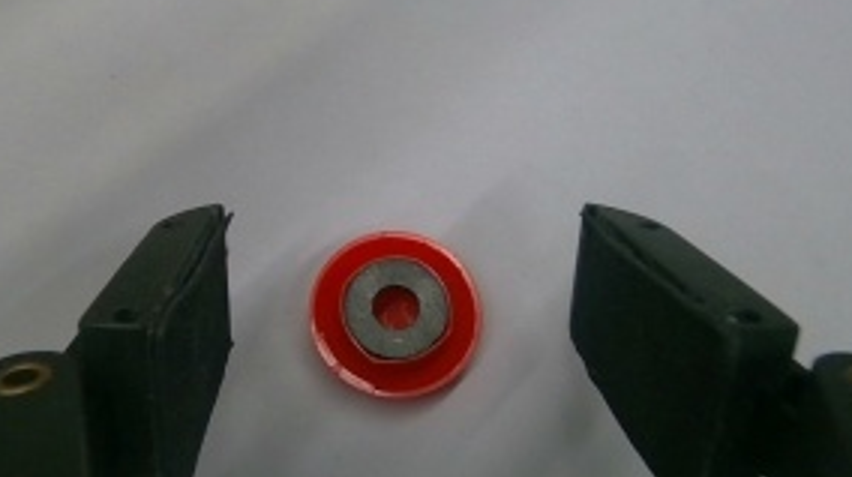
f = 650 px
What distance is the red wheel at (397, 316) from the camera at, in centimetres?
11.3
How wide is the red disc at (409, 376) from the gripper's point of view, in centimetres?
2.8
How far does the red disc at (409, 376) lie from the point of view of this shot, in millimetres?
108
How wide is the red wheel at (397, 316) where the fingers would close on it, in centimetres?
2.8
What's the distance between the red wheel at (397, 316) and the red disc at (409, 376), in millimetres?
11
